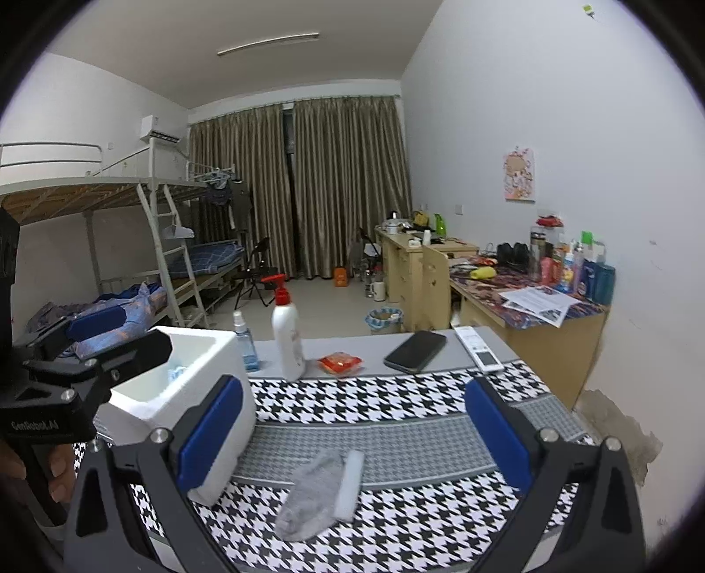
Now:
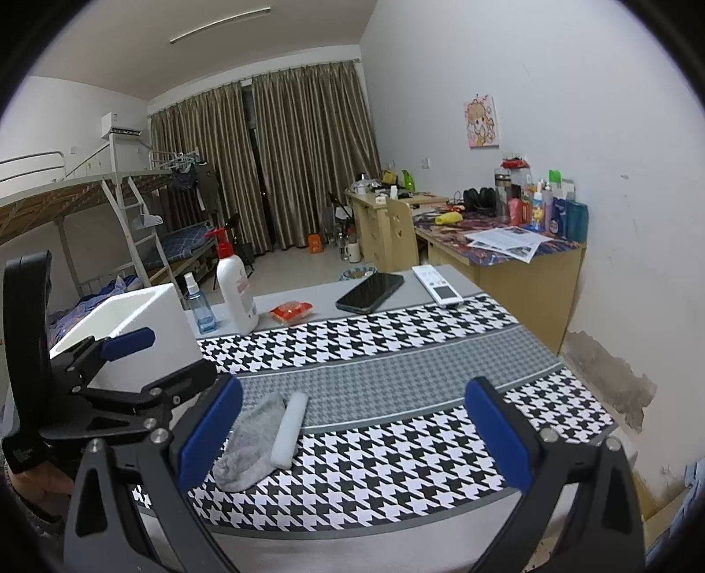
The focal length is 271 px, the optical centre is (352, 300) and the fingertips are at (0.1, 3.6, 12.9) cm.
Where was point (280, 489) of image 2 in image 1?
[340, 540]
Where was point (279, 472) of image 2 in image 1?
[340, 524]
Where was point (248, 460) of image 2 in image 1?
[310, 513]
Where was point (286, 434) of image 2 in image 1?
[347, 491]
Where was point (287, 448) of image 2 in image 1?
[349, 504]
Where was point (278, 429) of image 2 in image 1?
[339, 486]
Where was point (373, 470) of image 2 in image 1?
[427, 525]
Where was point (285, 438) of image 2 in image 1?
[346, 495]
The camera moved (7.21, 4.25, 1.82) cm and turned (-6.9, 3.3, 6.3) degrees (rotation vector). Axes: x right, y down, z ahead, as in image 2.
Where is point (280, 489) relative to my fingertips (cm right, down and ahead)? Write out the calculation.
In image 1: (340, 540)
Lens distortion: too large to triangulate
Estimated depth ≈ 20.8 cm
Right of the camera ≈ -7.1 cm
Down from the camera ≈ 18.3 cm
From the fingertips = (right, down, depth) - fingertips = (-7.1, 18.3, 20.8) - (0.1, 3.6, 12.9) = (-7.2, 14.7, 7.9) cm
Would closing now pinch that exact spot? no
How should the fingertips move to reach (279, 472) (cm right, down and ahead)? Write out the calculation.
In image 1: (340, 524)
Lens distortion: too large to triangulate
Estimated depth ≈ 22.7 cm
Right of the camera ≈ -7.4 cm
Down from the camera ≈ 17.4 cm
From the fingertips = (right, down, depth) - fingertips = (-7.4, 17.4, 22.7) - (0.1, 3.6, 12.9) = (-7.5, 13.8, 9.8) cm
Would closing now pinch that exact spot? no
